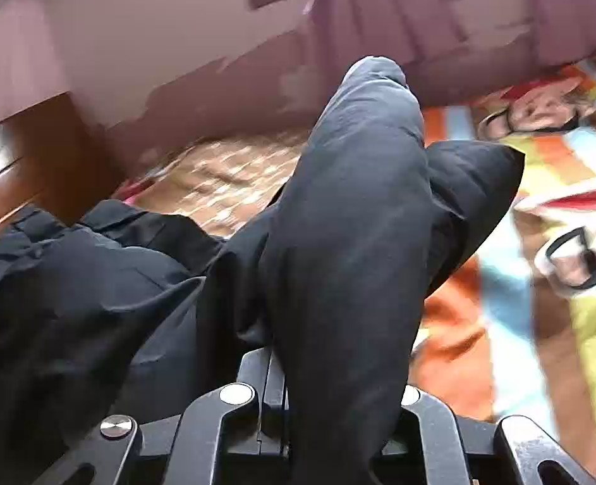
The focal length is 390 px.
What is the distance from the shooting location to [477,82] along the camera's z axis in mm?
1021

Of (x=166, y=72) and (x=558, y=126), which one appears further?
(x=166, y=72)

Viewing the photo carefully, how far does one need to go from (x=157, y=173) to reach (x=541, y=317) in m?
1.093

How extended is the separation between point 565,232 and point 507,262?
0.137m

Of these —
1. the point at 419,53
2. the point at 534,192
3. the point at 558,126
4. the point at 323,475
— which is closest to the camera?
the point at 323,475

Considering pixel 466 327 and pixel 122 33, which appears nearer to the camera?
pixel 466 327

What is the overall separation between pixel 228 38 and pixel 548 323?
1250mm

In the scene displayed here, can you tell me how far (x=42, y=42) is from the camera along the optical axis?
4.047 ft

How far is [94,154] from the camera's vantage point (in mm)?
1440

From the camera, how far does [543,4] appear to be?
0.810 meters

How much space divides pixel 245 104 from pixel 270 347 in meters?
1.313

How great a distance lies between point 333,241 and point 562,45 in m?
1.214

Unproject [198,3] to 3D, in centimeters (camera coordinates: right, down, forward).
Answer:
(-35.1, -81.6, 112.6)

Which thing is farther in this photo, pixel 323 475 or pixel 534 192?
pixel 534 192

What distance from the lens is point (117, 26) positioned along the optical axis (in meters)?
1.220

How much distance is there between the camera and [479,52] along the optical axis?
38.73 inches

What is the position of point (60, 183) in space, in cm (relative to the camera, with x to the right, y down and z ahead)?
(-89.6, -20.6, 125.2)

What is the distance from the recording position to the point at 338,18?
38.90 inches

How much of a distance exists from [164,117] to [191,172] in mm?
529

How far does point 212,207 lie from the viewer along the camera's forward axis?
0.765 m

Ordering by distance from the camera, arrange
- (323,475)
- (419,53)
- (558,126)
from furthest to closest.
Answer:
1. (419,53)
2. (558,126)
3. (323,475)

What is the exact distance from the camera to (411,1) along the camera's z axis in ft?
3.064

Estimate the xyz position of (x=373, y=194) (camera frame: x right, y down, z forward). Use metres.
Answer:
(0.020, -0.013, 0.103)
